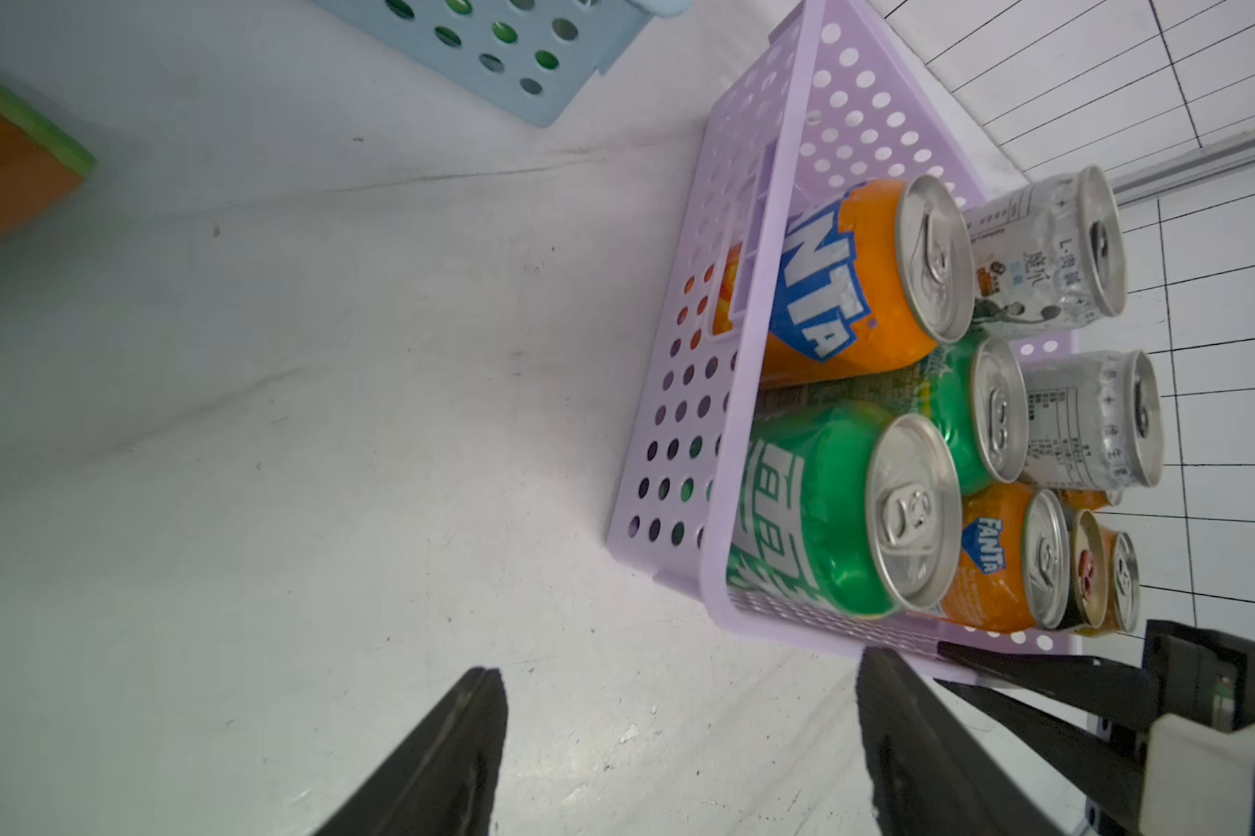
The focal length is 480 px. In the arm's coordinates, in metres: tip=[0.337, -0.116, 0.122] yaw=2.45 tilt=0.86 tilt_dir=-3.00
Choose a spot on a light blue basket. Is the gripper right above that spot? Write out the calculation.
Light blue basket: at (495, 51)
Going straight down, the gripper lands at: (482, 588)
Error right in the image ≈ -0.014 m, ignoring height (the point only appears right of the landing spot because of the viewpoint)
Error up in the image ≈ 0.171 m
Image right, in the arm's axes = (cos(yaw), sin(yaw)) = (cos(2.45), sin(2.45)) = (-0.770, 0.638)
Image up, in the arm's axes = (-sin(yaw), cos(yaw)) = (-0.638, -0.770)
Move = error right × image right + error up × image up = -0.014 × (-0.770, 0.638) + 0.171 × (-0.638, -0.770) = (-0.098, -0.141) m
New position = tip + move = (0.337, -0.116) + (-0.098, -0.141) = (0.239, -0.257) m
Length of the move = √((-0.098)² + (-0.141)²) = 0.172 m
Lined up (within 0.02 m)? 0.172 ≥ 0.02, so no
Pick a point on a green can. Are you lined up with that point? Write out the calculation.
Green can: at (834, 507)
Going straight down, the gripper lands at: (482, 588)
Error right in the image ≈ 0.075 m
Error up in the image ≈ 0.028 m
Image right, in the arm's axes = (cos(yaw), sin(yaw)) = (cos(2.45), sin(2.45)) = (-0.770, 0.638)
Image up, in the arm's axes = (-sin(yaw), cos(yaw)) = (-0.638, -0.770)
Move = error right × image right + error up × image up = 0.075 × (-0.770, 0.638) + 0.028 × (-0.638, -0.770) = (-0.076, 0.026) m
New position = tip + move = (0.337, -0.116) + (-0.076, 0.026) = (0.261, -0.090) m
Length of the move = √((-0.076)² + 0.026²) = 0.080 m
Lined up (within 0.02 m)? 0.080 ≥ 0.02, so no
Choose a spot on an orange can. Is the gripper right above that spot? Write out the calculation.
Orange can: at (857, 280)
Going straight down, the gripper lands at: (482, 588)
Error right in the image ≈ 0.097 m
Error up in the image ≈ 0.102 m
Image right, in the arm's axes = (cos(yaw), sin(yaw)) = (cos(2.45), sin(2.45)) = (-0.770, 0.638)
Image up, in the arm's axes = (-sin(yaw), cos(yaw)) = (-0.638, -0.770)
Move = error right × image right + error up × image up = 0.097 × (-0.770, 0.638) + 0.102 × (-0.638, -0.770) = (-0.140, -0.017) m
New position = tip + move = (0.337, -0.116) + (-0.140, -0.017) = (0.197, -0.133) m
Length of the move = √((-0.140)² + (-0.017)²) = 0.141 m
Lined up (within 0.02 m)? 0.141 ≥ 0.02, so no
